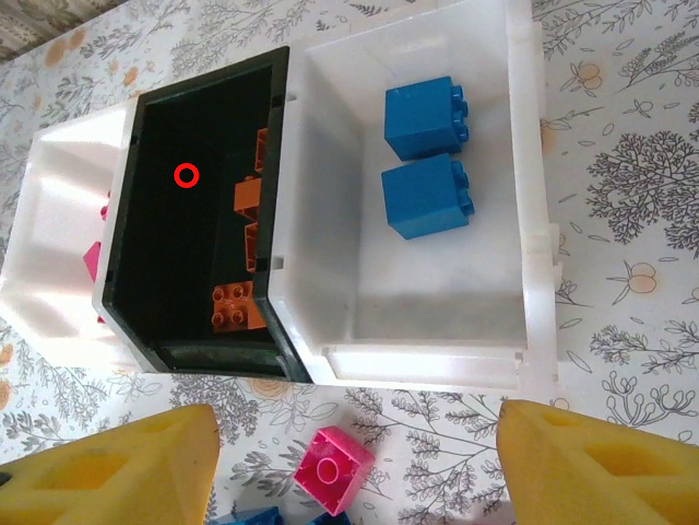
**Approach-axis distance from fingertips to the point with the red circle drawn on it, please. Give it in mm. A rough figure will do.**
230 mm

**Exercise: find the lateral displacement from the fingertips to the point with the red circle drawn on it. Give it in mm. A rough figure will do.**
Left 117 mm

